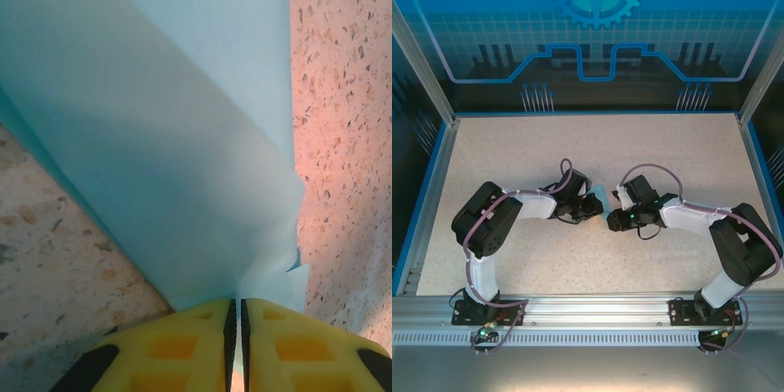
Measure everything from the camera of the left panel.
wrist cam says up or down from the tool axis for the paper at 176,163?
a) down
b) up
b
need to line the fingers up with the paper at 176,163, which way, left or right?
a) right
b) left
b
